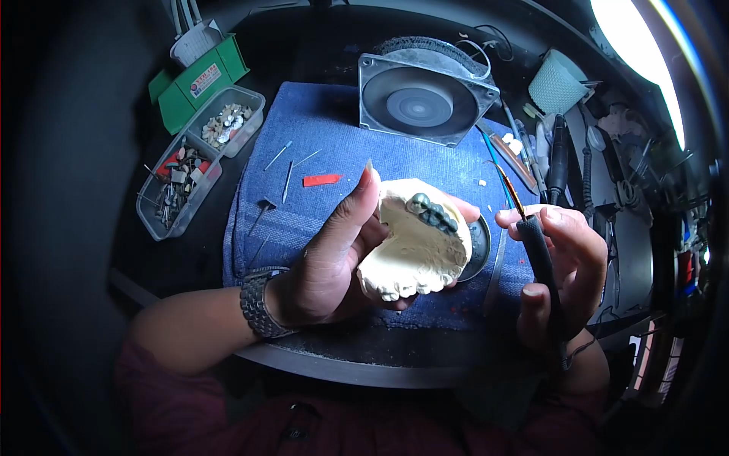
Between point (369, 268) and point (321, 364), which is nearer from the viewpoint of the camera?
point (369, 268)

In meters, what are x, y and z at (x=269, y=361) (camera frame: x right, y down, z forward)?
(-0.104, 0.148, 0.196)

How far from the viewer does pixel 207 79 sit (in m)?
0.245

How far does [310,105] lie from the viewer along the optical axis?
0.275 meters

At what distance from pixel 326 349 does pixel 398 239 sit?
14.4 cm

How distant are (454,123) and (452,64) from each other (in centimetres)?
8.0

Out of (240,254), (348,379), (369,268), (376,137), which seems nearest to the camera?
(369,268)

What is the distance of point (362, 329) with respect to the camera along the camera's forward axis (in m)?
0.212

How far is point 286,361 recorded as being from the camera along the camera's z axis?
7.77 inches

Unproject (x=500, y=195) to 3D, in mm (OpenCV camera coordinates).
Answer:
(162, -30, 253)

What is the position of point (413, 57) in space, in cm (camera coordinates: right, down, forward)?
(3.6, -13.2, 15.5)

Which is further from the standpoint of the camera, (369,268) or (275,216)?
(275,216)

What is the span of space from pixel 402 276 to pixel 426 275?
0.58 inches

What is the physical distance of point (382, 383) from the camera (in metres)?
0.195

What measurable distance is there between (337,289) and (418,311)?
117 millimetres

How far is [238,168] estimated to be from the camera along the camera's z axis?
10.15 inches

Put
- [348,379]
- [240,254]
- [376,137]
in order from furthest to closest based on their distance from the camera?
[376,137] → [240,254] → [348,379]

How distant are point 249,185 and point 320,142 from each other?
3.82 inches

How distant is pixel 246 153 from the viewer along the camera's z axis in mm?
262

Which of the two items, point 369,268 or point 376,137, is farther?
point 376,137

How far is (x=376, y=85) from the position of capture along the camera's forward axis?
7.63 inches

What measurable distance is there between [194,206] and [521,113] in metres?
0.514

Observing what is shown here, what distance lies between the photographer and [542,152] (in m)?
0.272
